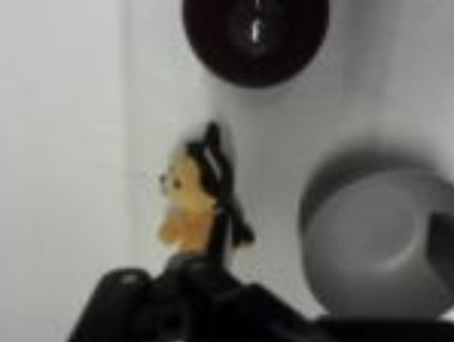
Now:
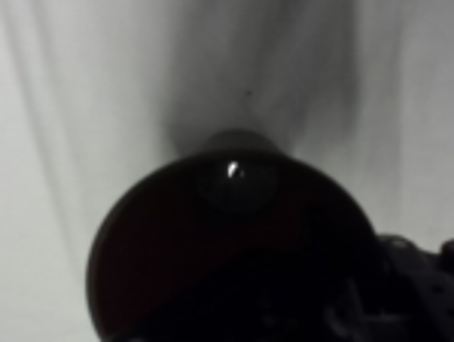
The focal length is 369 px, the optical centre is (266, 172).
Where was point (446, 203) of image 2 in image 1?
[387, 73]
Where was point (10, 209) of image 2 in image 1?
[100, 20]
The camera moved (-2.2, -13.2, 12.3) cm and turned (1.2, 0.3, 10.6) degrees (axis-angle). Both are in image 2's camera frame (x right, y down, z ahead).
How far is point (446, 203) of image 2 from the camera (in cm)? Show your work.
Match in image 1: (387, 73)
Lens distortion: small
With the camera's turn undone = (387, 73) rotated by (-1.2, -0.3, -10.6) degrees = (365, 61)
Parallax in y = 61 − 203 = -142 px
Pixels from centre = 61 − 172 = -111 px
Depth = (focal length × move down − pixels from centre × move ahead) ÷ parallax = (369 × (-13.2) − (-111) × 12.3) ÷ (-142) = (-4870.8 − (-1365.3)) ÷ (-142) = -3505.5 ÷ (-142) = 24.7 cm
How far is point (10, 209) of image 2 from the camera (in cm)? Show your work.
Match in image 1: (100, 20)
Lens distortion: small
With the camera's turn undone = (100, 20) rotated by (-1.2, -0.3, -10.6) degrees = (75, 62)
Parallax in y = 62 − 209 = -147 px
Pixels from centre = 62 − 172 = -110 px
Depth = (focal length × move down − pixels from centre × move ahead) ÷ parallax = (369 × (-13.2) − (-110) × 12.3) ÷ (-147) = (-4870.8 − (-1353)) ÷ (-147) = -3517.8 ÷ (-147) = 23.9 cm
